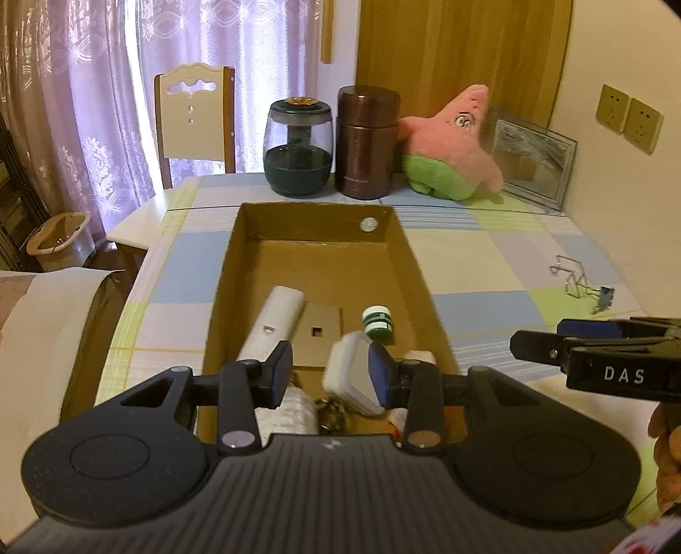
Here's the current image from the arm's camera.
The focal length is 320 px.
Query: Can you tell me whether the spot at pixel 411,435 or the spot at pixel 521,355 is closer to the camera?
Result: The spot at pixel 411,435
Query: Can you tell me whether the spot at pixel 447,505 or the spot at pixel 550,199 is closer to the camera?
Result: The spot at pixel 447,505
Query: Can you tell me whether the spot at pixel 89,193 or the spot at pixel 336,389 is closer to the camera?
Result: The spot at pixel 336,389
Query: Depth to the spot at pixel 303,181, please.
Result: 53.3 cm
